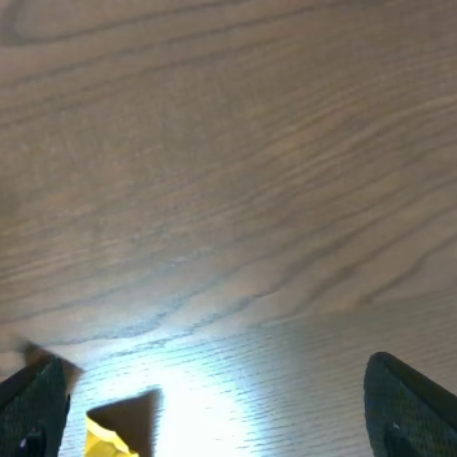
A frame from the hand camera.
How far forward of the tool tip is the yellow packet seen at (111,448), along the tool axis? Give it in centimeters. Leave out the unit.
14.6
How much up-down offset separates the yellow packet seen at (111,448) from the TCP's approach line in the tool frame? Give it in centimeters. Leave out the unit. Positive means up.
-20.8
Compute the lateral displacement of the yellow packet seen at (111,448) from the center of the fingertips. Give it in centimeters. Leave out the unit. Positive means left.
+7.4
